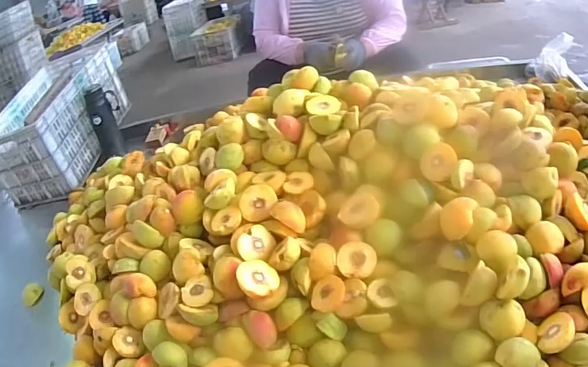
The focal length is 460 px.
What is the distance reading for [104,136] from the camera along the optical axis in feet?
4.817

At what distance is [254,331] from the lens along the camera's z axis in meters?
0.677

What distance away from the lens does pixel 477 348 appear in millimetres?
537

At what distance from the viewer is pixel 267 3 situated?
5.092ft

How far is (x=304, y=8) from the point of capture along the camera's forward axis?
1.515m

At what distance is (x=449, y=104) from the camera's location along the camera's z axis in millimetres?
792

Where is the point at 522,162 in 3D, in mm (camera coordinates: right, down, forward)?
(387, -38, 714)

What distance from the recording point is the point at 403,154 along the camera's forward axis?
30.35 inches

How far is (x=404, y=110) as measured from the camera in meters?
0.799

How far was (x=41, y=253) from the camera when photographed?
1.488 meters

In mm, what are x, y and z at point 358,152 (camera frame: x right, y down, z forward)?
(117, -57, 831)
